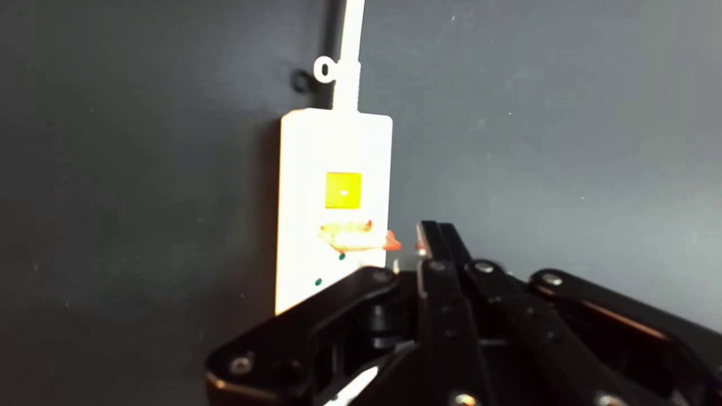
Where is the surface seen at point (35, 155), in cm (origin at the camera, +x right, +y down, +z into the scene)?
(-14.3, -2.1, 18.1)

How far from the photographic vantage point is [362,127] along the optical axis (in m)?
0.224

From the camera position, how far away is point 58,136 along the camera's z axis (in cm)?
18.4

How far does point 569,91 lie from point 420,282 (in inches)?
11.31

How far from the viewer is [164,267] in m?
0.210

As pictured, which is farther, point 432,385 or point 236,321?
point 236,321

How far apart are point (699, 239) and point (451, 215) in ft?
1.148

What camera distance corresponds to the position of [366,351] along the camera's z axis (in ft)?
0.402

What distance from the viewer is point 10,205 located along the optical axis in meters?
0.179

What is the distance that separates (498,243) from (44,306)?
0.921 ft

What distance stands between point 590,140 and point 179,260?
13.09 inches

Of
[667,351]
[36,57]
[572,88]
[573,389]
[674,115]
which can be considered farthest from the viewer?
[674,115]

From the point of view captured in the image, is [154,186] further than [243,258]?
No

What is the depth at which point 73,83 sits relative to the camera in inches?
7.24

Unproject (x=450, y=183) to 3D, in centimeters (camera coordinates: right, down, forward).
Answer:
(6.1, -1.5, 28.9)

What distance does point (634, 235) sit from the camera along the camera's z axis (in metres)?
0.400

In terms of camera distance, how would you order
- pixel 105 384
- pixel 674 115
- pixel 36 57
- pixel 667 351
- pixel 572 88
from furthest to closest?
pixel 674 115, pixel 572 88, pixel 105 384, pixel 36 57, pixel 667 351

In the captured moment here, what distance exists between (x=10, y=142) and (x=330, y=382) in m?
0.175

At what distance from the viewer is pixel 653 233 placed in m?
0.414

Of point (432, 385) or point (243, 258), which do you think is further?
point (243, 258)

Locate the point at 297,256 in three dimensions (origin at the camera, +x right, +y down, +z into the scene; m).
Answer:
(-0.036, 0.028, 0.223)

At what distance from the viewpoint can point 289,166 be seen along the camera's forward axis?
22.2cm

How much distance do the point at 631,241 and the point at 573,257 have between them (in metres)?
0.085
